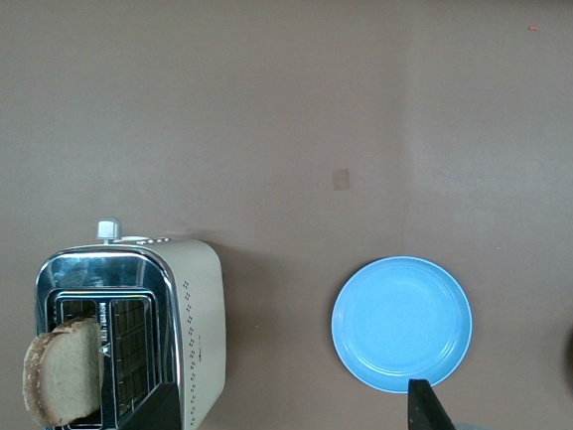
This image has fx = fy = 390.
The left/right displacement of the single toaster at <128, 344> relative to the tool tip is 21.0 centimetres left.
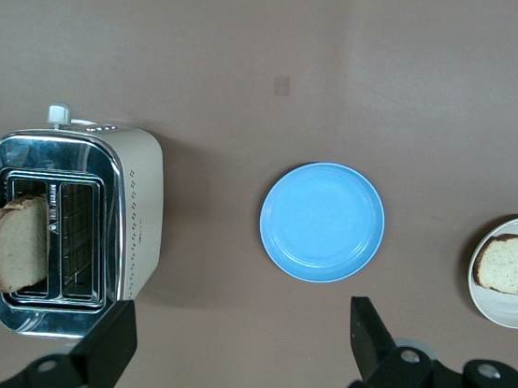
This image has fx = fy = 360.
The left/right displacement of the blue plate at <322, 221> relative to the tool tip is 9.7 centimetres right.
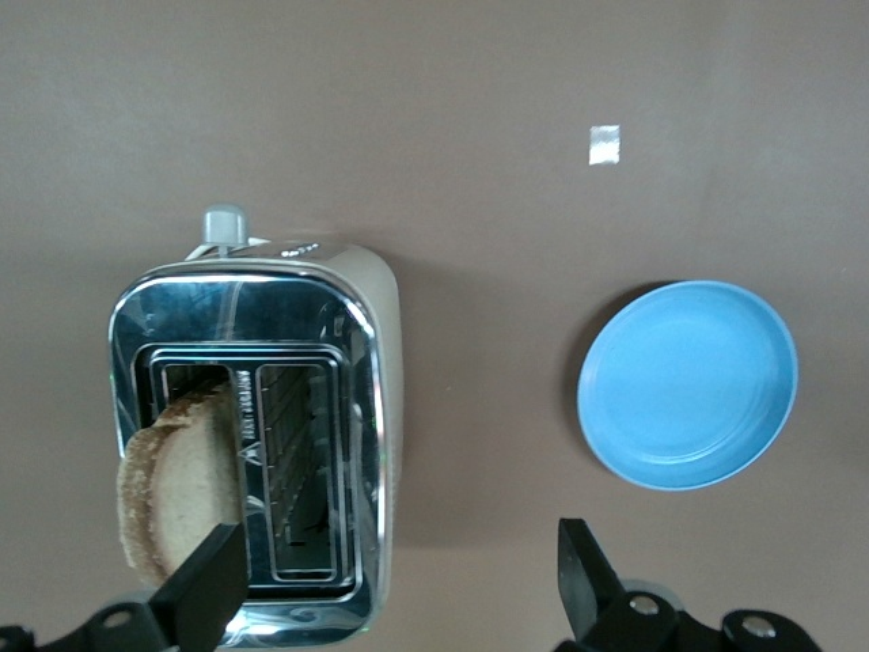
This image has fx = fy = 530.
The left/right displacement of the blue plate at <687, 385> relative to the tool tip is 24.1 centimetres right.
